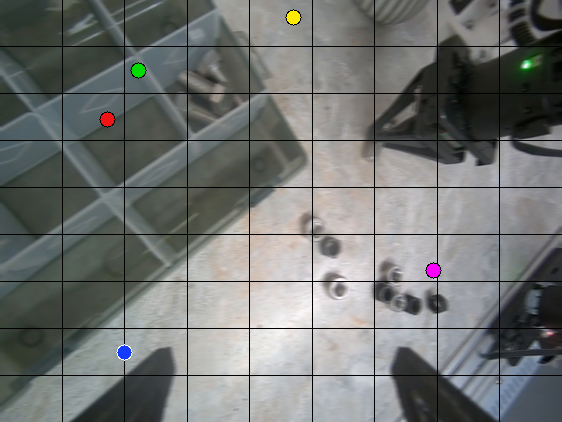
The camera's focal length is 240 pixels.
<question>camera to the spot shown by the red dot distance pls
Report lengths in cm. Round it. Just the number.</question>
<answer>21</answer>
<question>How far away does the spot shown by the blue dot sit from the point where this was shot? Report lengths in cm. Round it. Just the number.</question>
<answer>21</answer>
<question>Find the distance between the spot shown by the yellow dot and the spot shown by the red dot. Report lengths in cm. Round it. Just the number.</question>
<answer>22</answer>
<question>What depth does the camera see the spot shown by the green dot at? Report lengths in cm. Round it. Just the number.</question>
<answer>18</answer>
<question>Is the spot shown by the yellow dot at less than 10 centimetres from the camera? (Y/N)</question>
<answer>N</answer>
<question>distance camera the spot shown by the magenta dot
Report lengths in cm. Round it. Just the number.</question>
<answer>32</answer>
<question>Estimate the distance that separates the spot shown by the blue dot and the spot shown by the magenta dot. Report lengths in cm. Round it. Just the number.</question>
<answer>38</answer>
